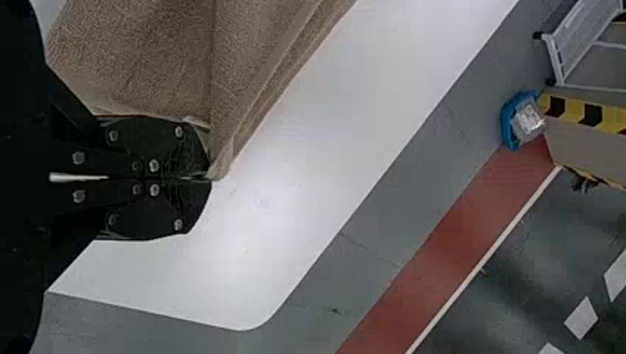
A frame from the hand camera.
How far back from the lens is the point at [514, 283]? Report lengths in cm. 317
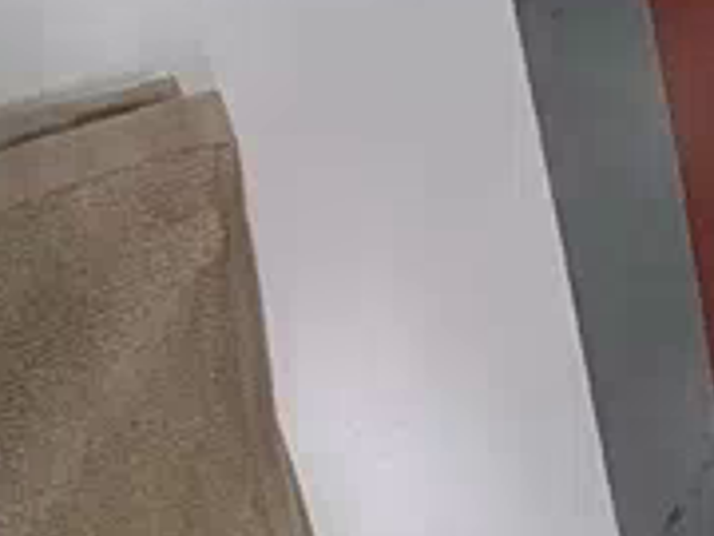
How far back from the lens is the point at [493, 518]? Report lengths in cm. 40
